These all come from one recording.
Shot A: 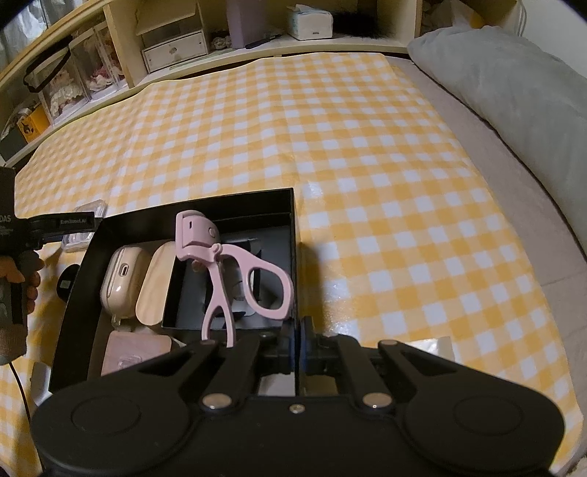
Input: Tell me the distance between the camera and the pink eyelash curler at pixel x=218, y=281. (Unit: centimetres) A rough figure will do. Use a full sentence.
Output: The distance from the camera to the pink eyelash curler at pixel x=218, y=281 is 16 cm.
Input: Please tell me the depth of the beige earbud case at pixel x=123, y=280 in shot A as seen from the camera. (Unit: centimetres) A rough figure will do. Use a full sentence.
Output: Measured from the camera, the beige earbud case at pixel x=123, y=280 in shot A is 21 cm away.
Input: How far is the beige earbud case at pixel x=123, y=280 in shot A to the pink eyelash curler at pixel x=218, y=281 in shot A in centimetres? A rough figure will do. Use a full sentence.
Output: As the crow flies, the beige earbud case at pixel x=123, y=280 in shot A to the pink eyelash curler at pixel x=218, y=281 in shot A is 12 cm.
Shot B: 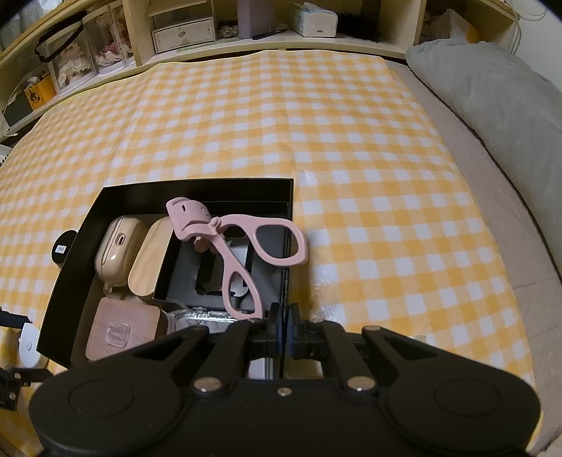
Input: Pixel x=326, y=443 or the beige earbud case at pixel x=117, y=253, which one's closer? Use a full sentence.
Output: Of the beige earbud case at pixel x=117, y=253 and pixel x=326, y=443, the one in front from the camera's view is pixel x=326, y=443.
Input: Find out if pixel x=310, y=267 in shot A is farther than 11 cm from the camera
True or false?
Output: True
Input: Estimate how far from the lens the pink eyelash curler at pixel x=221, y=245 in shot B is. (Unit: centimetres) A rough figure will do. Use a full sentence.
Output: The pink eyelash curler at pixel x=221, y=245 in shot B has a depth from the camera of 18 cm.
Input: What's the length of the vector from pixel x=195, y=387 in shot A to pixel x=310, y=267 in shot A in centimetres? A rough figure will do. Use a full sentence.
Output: Between pixel x=195, y=387 in shot A and pixel x=310, y=267 in shot A, the distance is 18 cm.
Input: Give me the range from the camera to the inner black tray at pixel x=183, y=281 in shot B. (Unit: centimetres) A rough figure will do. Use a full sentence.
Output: The distance from the camera to the inner black tray at pixel x=183, y=281 in shot B comes out to 20 cm.
